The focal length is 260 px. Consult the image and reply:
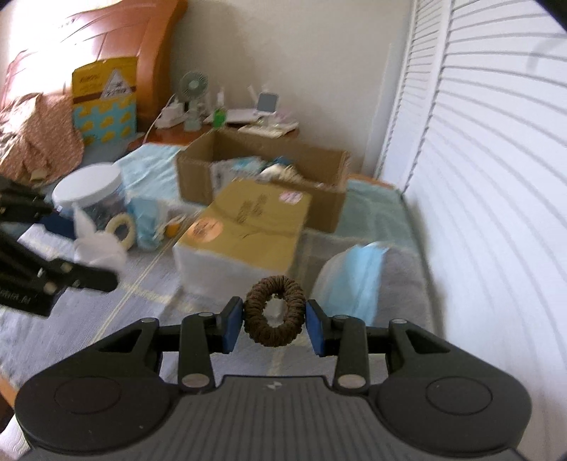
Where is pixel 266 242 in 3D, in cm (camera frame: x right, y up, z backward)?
(-0.7, 0.1, -21.4)

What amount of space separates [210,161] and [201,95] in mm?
495

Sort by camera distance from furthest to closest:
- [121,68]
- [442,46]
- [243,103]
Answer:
[243,103] > [121,68] > [442,46]

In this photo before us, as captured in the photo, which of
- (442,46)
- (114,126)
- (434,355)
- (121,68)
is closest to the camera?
(434,355)

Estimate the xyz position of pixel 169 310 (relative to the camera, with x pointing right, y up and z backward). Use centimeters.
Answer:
(-9.5, -6.0, -22.0)

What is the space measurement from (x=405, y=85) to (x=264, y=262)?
829 millimetres

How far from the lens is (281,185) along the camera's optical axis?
0.299 metres

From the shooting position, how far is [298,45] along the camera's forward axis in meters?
0.759

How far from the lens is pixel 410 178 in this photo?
0.458 m

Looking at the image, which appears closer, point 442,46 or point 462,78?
point 462,78

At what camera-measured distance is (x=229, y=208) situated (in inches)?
9.63

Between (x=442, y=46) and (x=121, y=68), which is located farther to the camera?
(x=121, y=68)

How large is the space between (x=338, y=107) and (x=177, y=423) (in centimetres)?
102.7

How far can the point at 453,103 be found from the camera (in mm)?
283

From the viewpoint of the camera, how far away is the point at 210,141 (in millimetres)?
405

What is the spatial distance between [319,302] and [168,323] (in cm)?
13.2

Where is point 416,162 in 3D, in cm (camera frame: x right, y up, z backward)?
(27.0, 15.5, -43.5)

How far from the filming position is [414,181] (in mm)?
433

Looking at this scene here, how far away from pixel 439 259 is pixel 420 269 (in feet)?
0.105

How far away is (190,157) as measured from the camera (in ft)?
1.157

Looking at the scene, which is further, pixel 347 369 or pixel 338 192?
pixel 338 192

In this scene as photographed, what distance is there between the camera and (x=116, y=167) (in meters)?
0.286

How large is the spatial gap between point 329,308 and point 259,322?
0.103 meters
